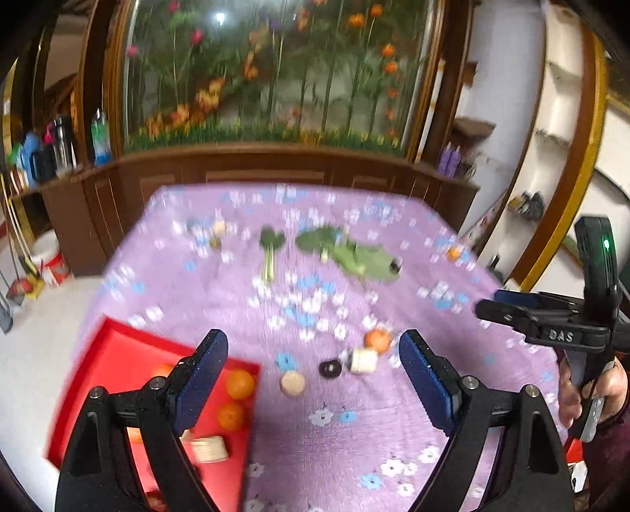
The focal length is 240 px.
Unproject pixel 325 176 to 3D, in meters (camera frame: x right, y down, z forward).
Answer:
(0.066, -0.515, 1.338)

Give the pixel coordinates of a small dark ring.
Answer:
(330, 368)

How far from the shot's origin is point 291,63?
3.077 feet

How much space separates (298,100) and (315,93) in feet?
0.342

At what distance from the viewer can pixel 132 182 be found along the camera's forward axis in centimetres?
104.1

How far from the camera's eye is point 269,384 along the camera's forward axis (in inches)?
10.33

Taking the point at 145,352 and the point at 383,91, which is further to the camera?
the point at 383,91

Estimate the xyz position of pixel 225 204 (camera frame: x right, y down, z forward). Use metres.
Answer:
(-0.222, -0.152, 0.569)

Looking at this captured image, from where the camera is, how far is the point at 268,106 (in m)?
1.084

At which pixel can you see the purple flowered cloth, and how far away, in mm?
(339, 441), 216 mm

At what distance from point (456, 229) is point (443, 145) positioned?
0.667m

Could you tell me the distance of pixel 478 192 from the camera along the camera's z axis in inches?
56.81

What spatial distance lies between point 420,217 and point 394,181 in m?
0.885

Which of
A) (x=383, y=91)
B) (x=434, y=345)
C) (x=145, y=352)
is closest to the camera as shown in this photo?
(x=145, y=352)

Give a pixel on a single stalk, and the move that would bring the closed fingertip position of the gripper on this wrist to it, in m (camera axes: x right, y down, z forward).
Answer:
(270, 252), offset (-0.080, -0.058, 0.310)

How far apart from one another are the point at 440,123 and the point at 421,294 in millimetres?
1508

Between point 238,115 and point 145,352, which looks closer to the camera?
point 145,352

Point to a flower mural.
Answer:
(276,71)

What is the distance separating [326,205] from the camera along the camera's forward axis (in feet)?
2.105

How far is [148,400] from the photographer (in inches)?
2.22

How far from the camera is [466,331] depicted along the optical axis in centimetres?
36.5

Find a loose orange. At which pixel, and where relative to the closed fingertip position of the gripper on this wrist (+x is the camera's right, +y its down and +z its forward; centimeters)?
(378,341), offset (8.6, 6.6, 17.3)

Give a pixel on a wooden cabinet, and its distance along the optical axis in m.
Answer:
[256, 169], 1.215 m
